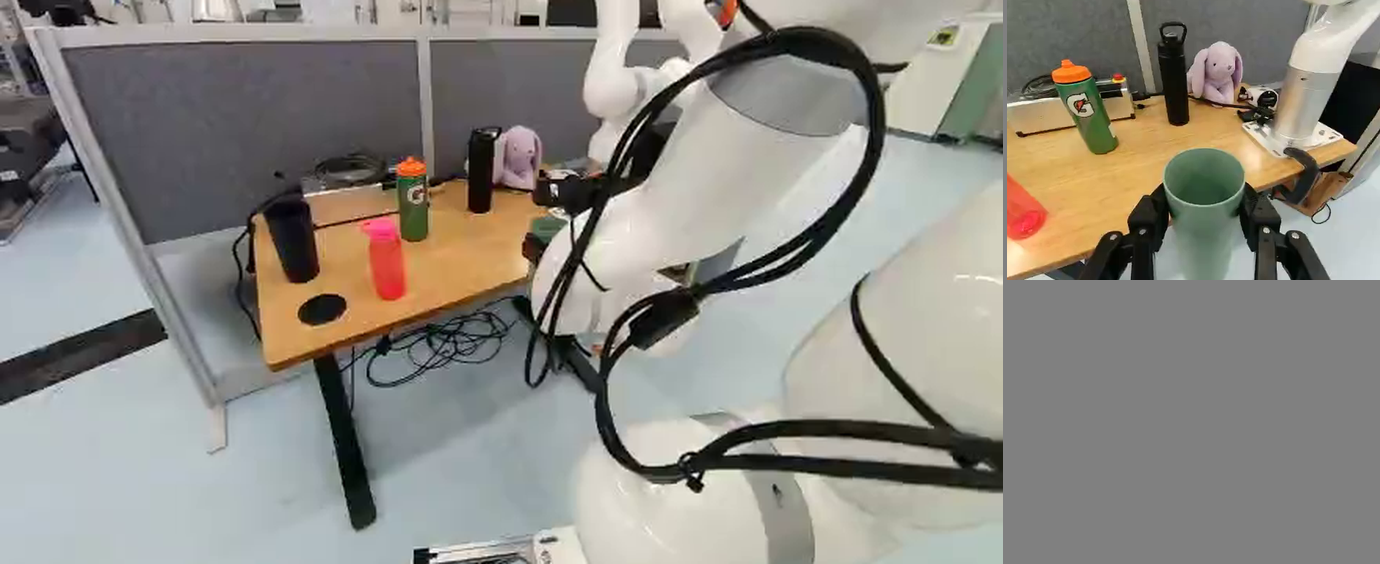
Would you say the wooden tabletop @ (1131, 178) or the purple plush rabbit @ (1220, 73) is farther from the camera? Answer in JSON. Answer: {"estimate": "purple plush rabbit"}
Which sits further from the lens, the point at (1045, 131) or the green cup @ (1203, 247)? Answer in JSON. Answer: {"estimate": "point at (1045, 131)"}
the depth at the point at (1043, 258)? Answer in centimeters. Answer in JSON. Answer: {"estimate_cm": 26.7}
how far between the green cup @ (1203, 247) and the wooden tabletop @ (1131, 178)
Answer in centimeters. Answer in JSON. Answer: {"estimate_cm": 29.2}
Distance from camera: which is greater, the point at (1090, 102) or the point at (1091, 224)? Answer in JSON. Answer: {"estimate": "point at (1090, 102)"}
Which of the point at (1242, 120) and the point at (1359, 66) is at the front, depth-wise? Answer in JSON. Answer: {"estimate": "point at (1242, 120)"}
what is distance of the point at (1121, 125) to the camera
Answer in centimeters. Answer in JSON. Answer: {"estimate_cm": 59.1}
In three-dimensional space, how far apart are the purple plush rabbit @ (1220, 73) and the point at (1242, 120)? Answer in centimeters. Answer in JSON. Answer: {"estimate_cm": 18.4}
